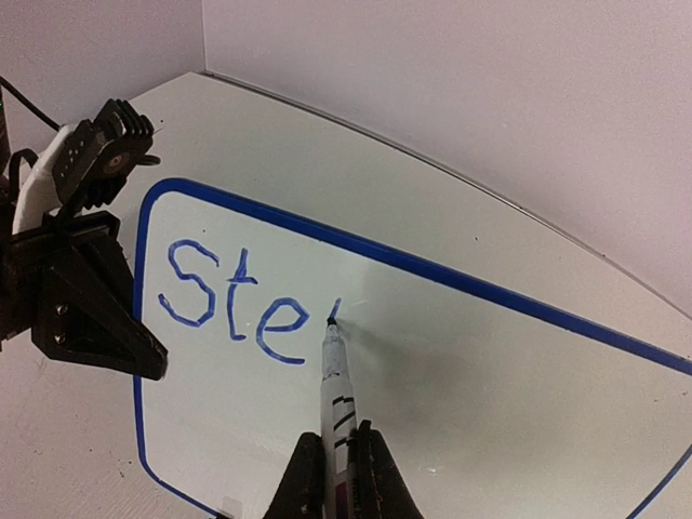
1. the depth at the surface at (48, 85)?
About 442 mm
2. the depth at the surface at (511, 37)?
About 371 mm
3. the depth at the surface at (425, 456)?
About 145 mm
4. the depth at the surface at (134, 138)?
About 141 mm
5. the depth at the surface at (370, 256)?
About 128 mm
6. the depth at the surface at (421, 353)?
About 133 mm
